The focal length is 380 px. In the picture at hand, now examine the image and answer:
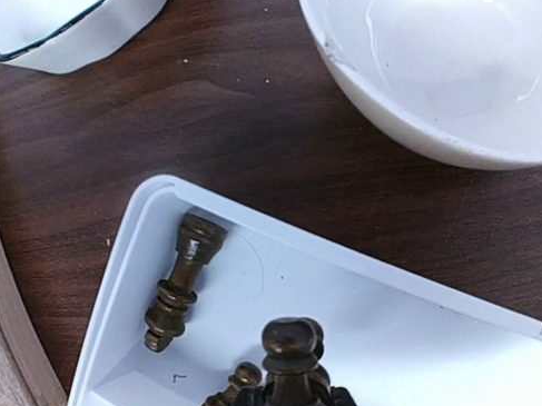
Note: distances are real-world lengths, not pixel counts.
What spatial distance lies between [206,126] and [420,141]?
98 mm

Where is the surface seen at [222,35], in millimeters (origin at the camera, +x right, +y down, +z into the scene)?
(-24, -80, 168)

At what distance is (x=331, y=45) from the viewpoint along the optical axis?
3.57 inches

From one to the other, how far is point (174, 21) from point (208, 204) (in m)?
0.116

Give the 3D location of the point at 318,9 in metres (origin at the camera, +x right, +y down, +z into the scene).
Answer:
(0.013, -0.054, 0.095)

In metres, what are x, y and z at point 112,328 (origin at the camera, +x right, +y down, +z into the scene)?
(-0.055, 0.043, 0.117)

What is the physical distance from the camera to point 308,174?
0.151m

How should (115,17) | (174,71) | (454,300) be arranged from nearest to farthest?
(454,300) < (115,17) < (174,71)

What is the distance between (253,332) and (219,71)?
11.4 centimetres

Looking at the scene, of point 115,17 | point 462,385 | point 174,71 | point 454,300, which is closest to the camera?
point 454,300

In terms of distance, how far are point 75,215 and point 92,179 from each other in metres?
0.019

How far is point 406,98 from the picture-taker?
141mm

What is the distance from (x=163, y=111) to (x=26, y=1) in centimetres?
13.7

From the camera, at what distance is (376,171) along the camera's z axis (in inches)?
5.78

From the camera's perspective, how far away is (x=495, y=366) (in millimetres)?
123

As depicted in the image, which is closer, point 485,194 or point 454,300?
point 454,300

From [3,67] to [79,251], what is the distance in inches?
5.57

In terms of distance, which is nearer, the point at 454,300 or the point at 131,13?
the point at 454,300

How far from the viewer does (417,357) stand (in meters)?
0.130

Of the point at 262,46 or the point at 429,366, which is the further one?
the point at 262,46

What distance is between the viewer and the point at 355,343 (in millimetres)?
135

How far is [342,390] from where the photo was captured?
0.284 feet

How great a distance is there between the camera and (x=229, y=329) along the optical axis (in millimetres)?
142
